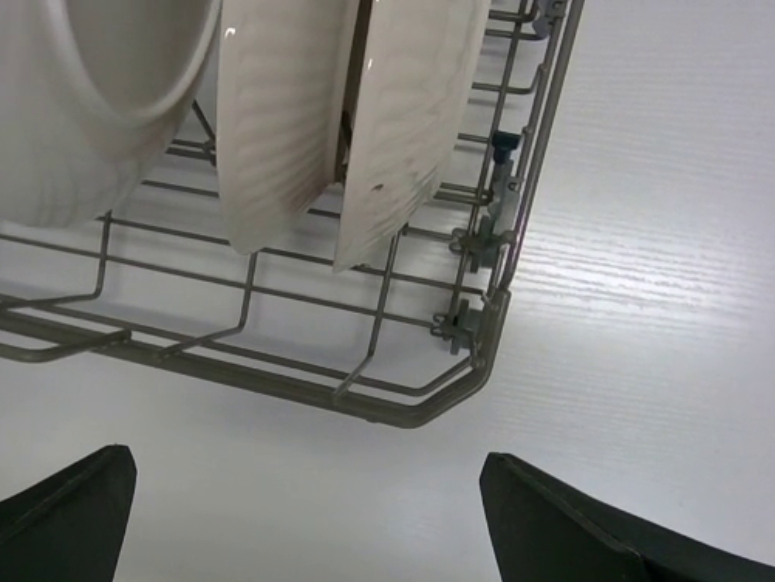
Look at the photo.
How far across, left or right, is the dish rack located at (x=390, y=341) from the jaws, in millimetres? Right by 57 millimetres.
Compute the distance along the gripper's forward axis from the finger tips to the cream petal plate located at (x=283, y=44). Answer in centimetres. Approximately 13.7 centimetres.
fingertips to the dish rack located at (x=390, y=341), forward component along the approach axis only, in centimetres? Approximately 20.9 centimetres.
